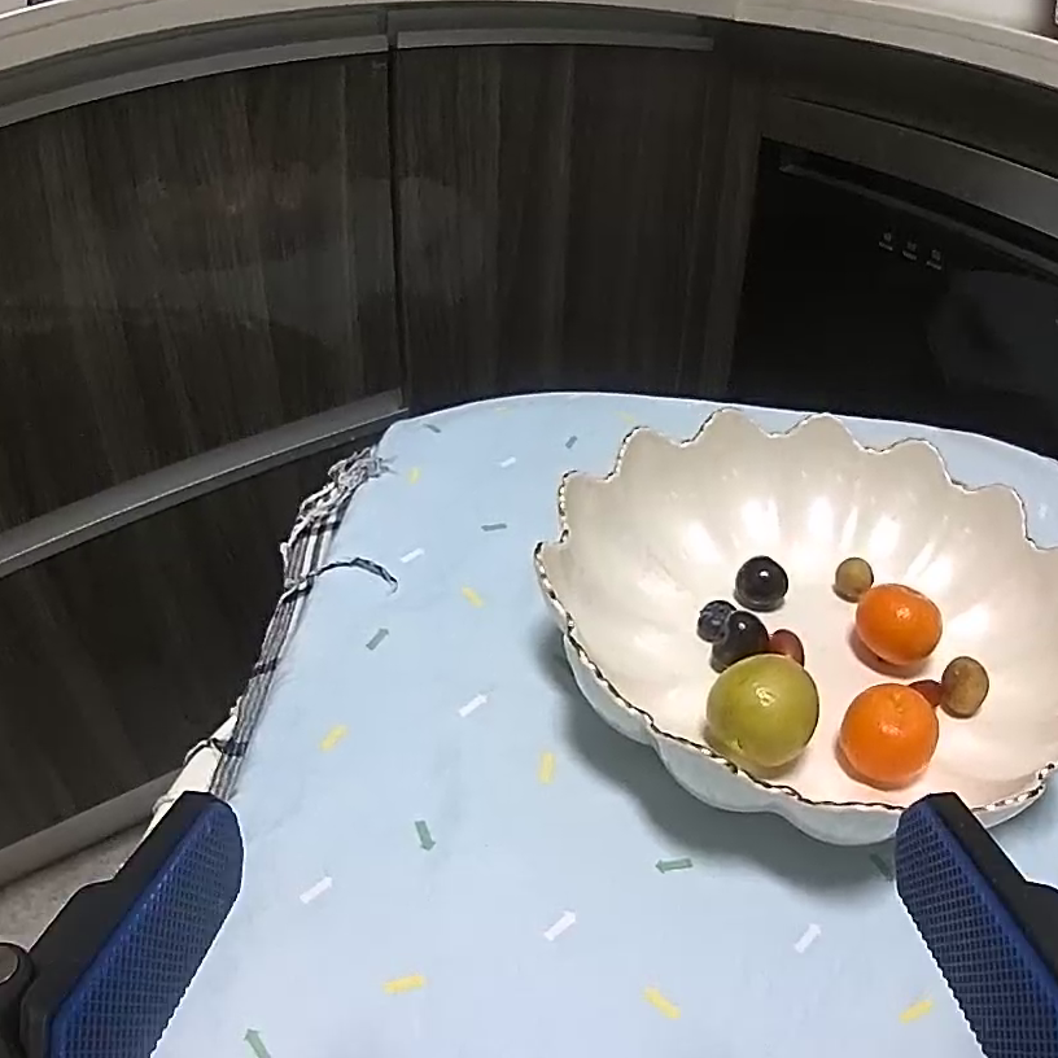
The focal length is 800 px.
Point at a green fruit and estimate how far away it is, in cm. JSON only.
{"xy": [760, 705], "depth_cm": 31.1}
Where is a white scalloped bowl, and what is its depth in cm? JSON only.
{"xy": [659, 536], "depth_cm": 43.0}
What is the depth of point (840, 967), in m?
0.267
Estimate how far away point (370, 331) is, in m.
0.648
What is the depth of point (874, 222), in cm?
66.3
